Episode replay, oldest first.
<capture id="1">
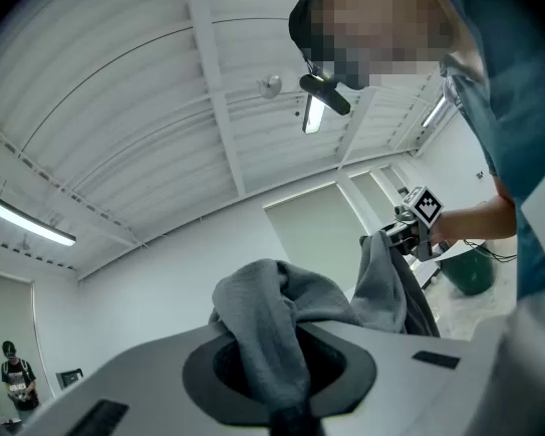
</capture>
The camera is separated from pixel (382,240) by 0.30 m.
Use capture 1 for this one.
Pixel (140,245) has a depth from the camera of 1.88 m.
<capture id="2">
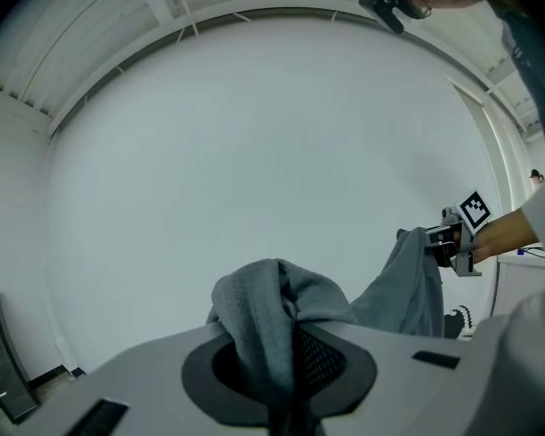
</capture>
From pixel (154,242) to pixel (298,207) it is 0.58 m.
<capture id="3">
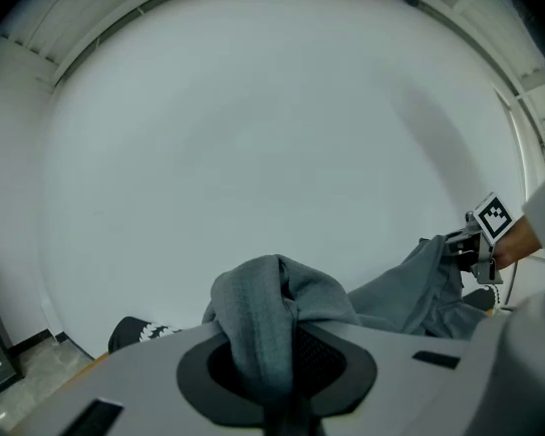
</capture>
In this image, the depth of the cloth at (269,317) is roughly 0.06 m.
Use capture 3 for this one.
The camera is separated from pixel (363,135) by 0.37 m.
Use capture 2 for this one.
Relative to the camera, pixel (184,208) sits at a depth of 0.52 m.
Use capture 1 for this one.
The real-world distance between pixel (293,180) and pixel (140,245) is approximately 2.67 m.
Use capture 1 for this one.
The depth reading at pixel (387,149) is 2.98 m.
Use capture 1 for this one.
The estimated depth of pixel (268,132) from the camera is 1.73 m.
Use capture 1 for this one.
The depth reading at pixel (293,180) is 2.45 m.
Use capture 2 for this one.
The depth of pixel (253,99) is 0.56 m.
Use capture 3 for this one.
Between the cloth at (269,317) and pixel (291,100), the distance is 0.49 m.
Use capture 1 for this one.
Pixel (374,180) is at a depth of 3.02 m.
